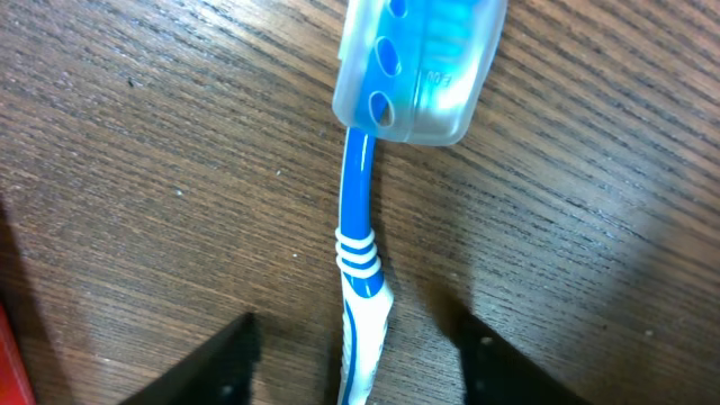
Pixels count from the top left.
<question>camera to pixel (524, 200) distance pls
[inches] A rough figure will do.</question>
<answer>The camera is 3 inches from pixel (524, 200).</answer>
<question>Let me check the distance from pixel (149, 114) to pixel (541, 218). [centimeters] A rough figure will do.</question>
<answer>I'd say 9 centimeters.</answer>
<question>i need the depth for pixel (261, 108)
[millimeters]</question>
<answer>Looks like 75 millimeters.</answer>
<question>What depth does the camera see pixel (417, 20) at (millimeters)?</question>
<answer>It's roughly 62 millimeters from the lens.</answer>
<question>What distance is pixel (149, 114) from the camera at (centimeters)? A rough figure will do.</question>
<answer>Roughly 8 centimeters from the viewpoint.</answer>
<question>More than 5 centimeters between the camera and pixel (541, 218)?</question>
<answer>yep</answer>
